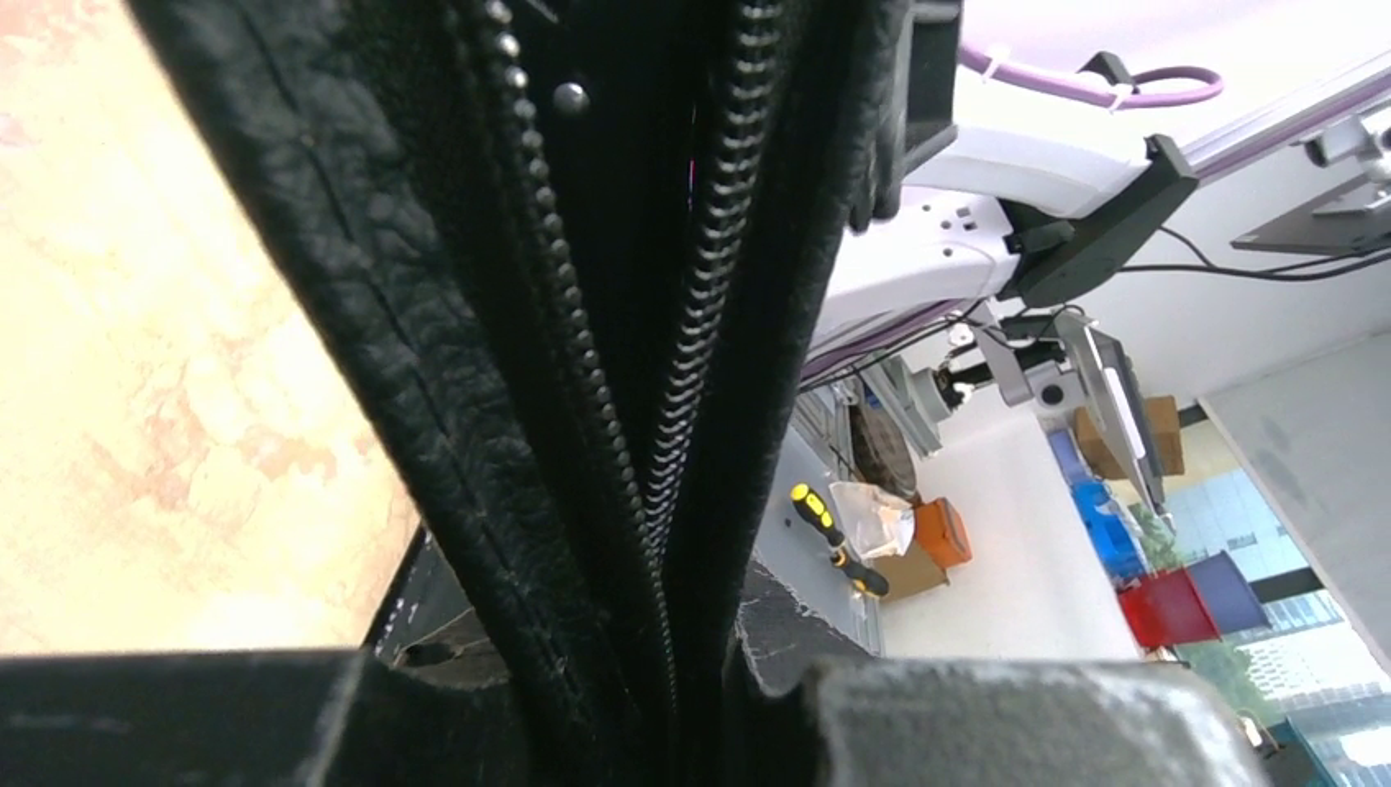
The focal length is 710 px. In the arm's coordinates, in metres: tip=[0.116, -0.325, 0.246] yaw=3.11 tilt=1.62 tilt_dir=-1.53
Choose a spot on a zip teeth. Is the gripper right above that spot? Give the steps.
Zip teeth: at (750, 66)
Spot straight below the gripper: (158, 771)
Offset right in the picture ≈ -0.073 m (measured in the arm's xy plane; from this camera angle, the point appears right of the landing spot)
Offset up in the picture ≈ -0.039 m (measured in the arm's xy plane; from this camera angle, the point appears above the landing spot)
Picture right, in the arm's axes = (cos(yaw), sin(yaw)) = (cos(3.11), sin(3.11)) = (-1.000, 0.032)
Picture up, in the arm's axes = (-sin(yaw), cos(yaw)) = (-0.032, -1.000)
Move = offset right * picture right + offset up * picture up = -0.073 * (-1.000, 0.032) + (-0.039) * (-0.032, -1.000) = (0.074, 0.037) m
Target = tip + move = (0.116, -0.325) + (0.074, 0.037) = (0.190, -0.288) m
Length of the move = sqrt(0.074^2 + 0.037^2) = 0.083 m
Lined up (within 0.02 m)? 0.083 >= 0.02, so no
